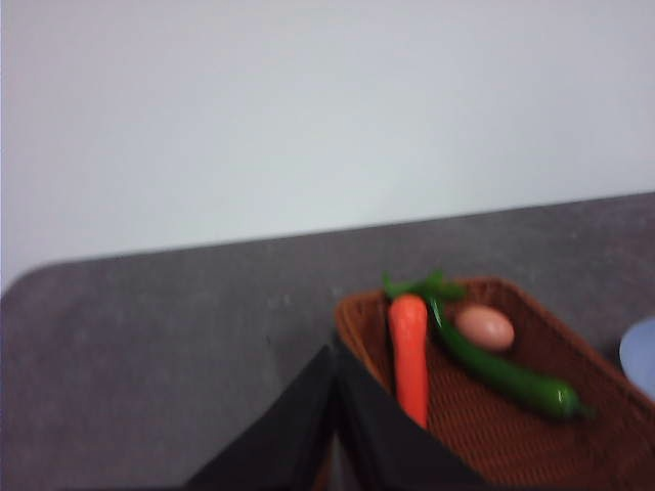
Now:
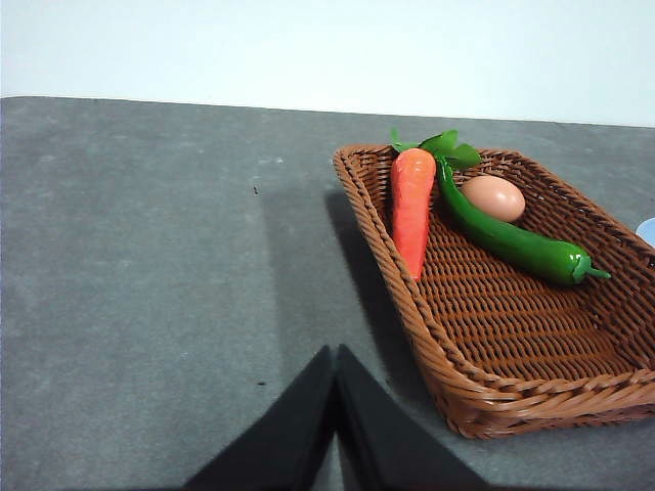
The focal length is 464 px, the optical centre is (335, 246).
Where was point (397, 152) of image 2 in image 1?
[390, 299]
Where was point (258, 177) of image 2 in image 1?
[269, 324]
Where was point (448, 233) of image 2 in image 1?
[448, 369]
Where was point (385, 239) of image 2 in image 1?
hidden
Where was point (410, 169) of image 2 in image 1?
[404, 320]
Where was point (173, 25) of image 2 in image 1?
[180, 185]
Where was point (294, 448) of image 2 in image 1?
on the gripper
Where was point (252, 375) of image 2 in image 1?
out of view
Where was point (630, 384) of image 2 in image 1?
out of view
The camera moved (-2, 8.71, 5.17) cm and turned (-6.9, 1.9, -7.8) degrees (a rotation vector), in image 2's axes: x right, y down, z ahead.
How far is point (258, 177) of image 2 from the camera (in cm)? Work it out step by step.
Match in image 1: (269, 324)
Lens distortion: small
Corrected for the turn = (269, 324) rotated by (6.9, -1.9, 7.8) degrees = (248, 257)
Disparity in y = 257 - 177 = 80 px
Pixels from centre = 257 - 246 = 11 px
Depth = (focal length * move down - pixels from centre * move ahead) / disparity = (464 * 8.71 - 11 * 5.17) / 80 = (4041.44 - 56.87) / 80 = 3984.57 / 80 = 49.8 cm
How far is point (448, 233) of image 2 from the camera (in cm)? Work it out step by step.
Match in image 1: (448, 369)
Lens distortion: small
Corrected for the turn = (448, 369) rotated by (6.9, -1.9, 7.8) degrees = (416, 323)
Disparity in y = 323 - 233 = 90 px
Pixels from centre = 323 - 246 = 77 px
Depth = (focal length * move down - pixels from centre * move ahead) / disparity = (464 * 8.71 - 77 * 5.17) / 90 = (4041.44 - 398.09) / 90 = 3643.35 / 90 = 40.5 cm
